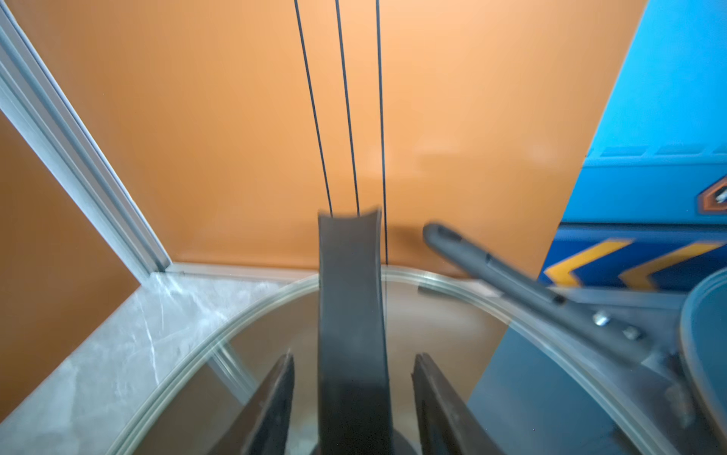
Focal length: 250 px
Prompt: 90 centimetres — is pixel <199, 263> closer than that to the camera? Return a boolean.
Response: true

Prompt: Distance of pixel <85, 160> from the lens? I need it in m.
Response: About 0.349 metres from the camera.

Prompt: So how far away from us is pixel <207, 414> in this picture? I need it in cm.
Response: Pixel <207, 414> sits about 19.1 centimetres away.

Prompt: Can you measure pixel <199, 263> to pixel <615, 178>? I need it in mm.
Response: That's roughly 588 millimetres.

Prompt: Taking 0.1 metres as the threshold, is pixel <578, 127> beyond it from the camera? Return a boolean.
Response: true

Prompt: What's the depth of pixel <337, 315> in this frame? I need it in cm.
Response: That's 12.1 centimetres.

